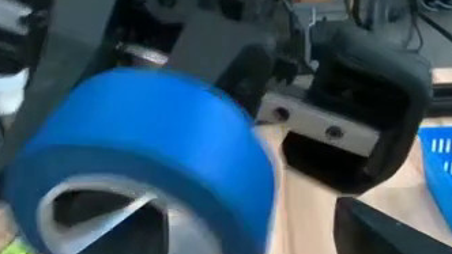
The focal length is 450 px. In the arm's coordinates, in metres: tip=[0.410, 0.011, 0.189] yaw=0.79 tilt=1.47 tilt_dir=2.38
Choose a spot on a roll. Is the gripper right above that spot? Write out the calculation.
Roll: at (143, 193)
Where the gripper would land: below the picture
Error right in the picture ≈ -0.023 m
Error up in the picture ≈ -0.017 m, after correcting for the viewing angle (in raw pixels, the point is above the landing spot)
Picture right, in the arm's axes = (cos(yaw), sin(yaw)) = (cos(0.79), sin(0.79)) = (0.704, 0.710)
Picture up, in the arm's axes = (-sin(yaw), cos(yaw)) = (-0.710, 0.704)
Move = error right · picture right + error up · picture up = -0.023 · (0.704, 0.710) + (-0.017) · (-0.710, 0.704) = (-0.004, -0.028) m
Goal = tip + move = (0.410, 0.011) + (-0.004, -0.028) = (0.406, -0.017) m
Length of the move = √((-0.004)² + (-0.028)²) = 0.028 m
Lined up (within 0.02 m)? 0.028 ≥ 0.02, so no
